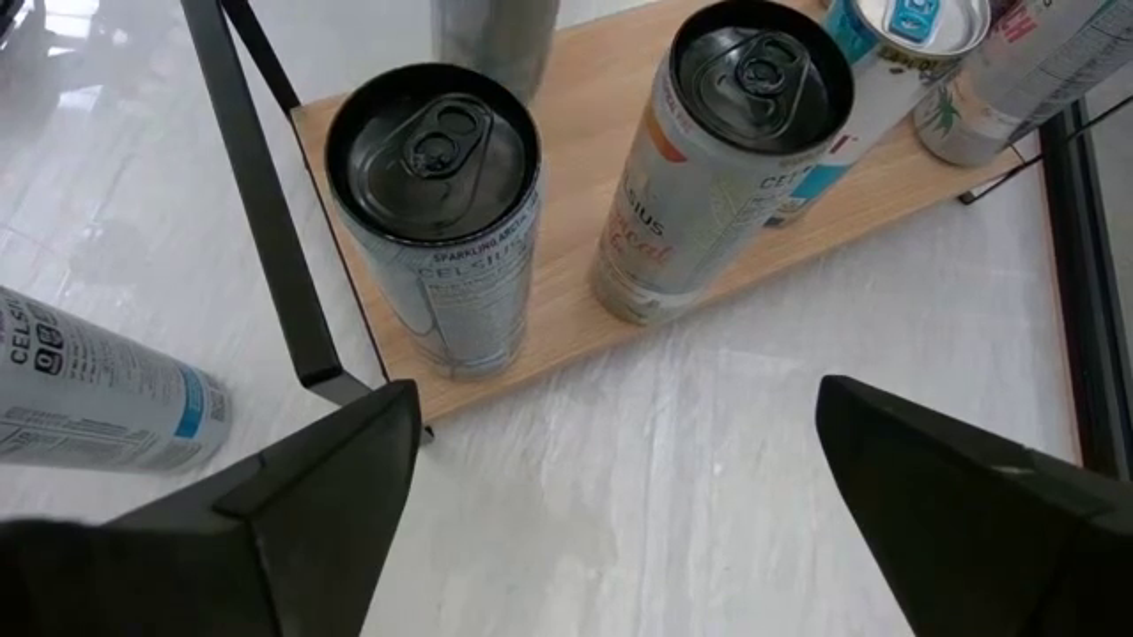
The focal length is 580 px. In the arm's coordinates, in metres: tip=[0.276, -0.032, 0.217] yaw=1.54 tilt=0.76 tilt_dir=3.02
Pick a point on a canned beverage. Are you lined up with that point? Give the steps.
Canned beverage: at (434, 140)
Spot straight below the gripper: (550, 510)
Error right in the picture ≈ -0.043 m
Error up in the picture ≈ 0.075 m
Picture right, in the arm's axes = (cos(yaw), sin(yaw)) = (cos(1.54), sin(1.54)) = (0.031, 1.000)
Picture up, in the arm's axes = (-sin(yaw), cos(yaw)) = (-1.000, 0.031)
Move = error right · picture right + error up · picture up = -0.043 · (0.031, 1.000) + 0.075 · (-1.000, 0.031) = (-0.076, -0.041) m
Target = tip + move = (0.276, -0.032) + (-0.076, -0.041) = (0.200, -0.073) m
Length of the move = √((-0.076)² + (-0.041)²) = 0.086 m
Lined up (within 0.02 m)? 0.086 ≥ 0.02, so no
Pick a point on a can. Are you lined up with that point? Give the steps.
Can: at (112, 407)
Spot straight below the gripper: (550, 510)
Error right in the picture ≈ -0.173 m
Error up in the picture ≈ 0.027 m
Picture right, in the arm's axes = (cos(yaw), sin(yaw)) = (cos(1.54), sin(1.54)) = (0.031, 1.000)
Picture up, in the arm's axes = (-sin(yaw), cos(yaw)) = (-1.000, 0.031)
Move = error right · picture right + error up · picture up = -0.173 · (0.031, 1.000) + 0.027 · (-1.000, 0.031) = (-0.032, -0.172) m
Target = tip + move = (0.276, -0.032) + (-0.032, -0.172) = (0.244, -0.204) m
Length of the move = √((-0.032)² + (-0.172)²) = 0.175 m
Lined up (within 0.02 m)? 0.175 ≥ 0.02, so no
